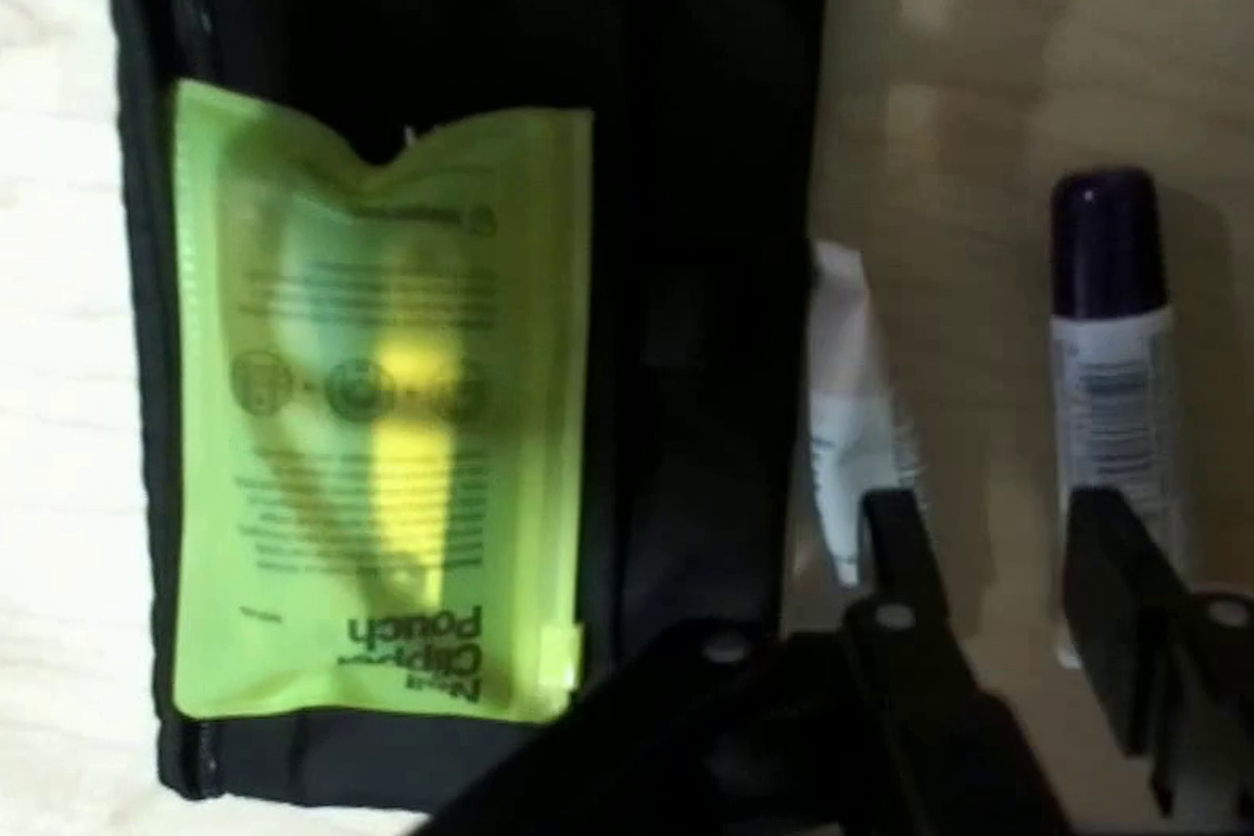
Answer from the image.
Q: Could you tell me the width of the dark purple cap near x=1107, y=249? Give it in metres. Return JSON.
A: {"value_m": 0.016}
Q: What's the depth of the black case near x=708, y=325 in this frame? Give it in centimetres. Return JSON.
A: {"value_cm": 18.6}
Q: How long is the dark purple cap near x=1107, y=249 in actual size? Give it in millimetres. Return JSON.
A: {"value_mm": 23}
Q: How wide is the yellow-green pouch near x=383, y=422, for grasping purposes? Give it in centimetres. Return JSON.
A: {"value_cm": 5.8}
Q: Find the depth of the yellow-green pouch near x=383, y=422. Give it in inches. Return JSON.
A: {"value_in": 6.8}
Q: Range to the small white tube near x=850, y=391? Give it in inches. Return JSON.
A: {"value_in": 7.7}
